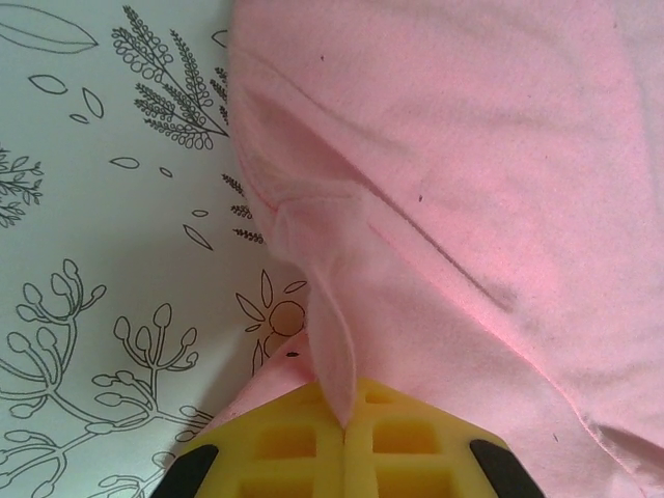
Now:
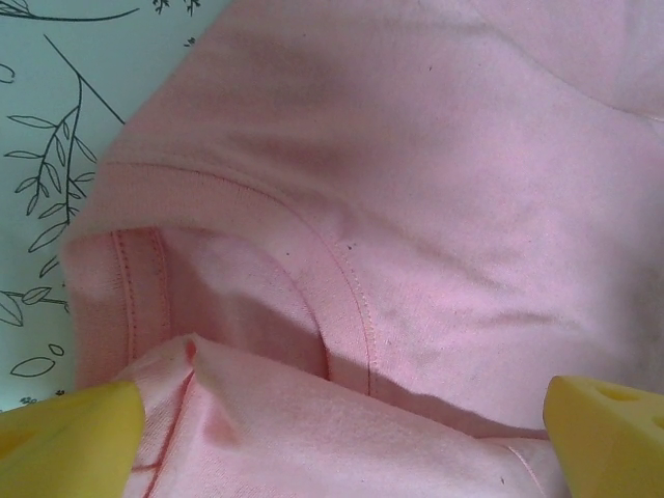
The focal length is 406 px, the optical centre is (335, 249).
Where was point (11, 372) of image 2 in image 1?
[213, 37]
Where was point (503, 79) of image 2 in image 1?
out of view
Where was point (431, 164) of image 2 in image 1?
out of view
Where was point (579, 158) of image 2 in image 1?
out of view
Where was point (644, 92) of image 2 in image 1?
out of view
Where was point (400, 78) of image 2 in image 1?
out of view
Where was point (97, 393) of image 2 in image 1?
on the gripper
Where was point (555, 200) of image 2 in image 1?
out of view
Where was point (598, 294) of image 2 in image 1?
out of view
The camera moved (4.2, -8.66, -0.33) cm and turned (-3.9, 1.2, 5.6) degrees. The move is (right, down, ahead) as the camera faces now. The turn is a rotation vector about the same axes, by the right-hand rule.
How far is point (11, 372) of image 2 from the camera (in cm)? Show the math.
Match in image 1: (213, 37)
Lens distortion: small
Without the rotation = (213, 37) rotated by (3.9, -1.2, -5.6) degrees = (176, 13)
Parallax in y = 13 − 372 = -359 px
Pixels from centre = 13 − 249 = -236 px
Depth = (focal length × move down − pixels from centre × move ahead) ÷ parallax = (406 × (-8.66) − (-236) × (-0.33)) ÷ (-359) = (-3515.96 − 77.88) ÷ (-359) = -3593.84 ÷ (-359) = 10.0 cm
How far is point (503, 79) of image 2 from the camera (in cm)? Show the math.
Match in image 1: out of view, so can't triangulate
Depth by eye ≈ 16.0 cm
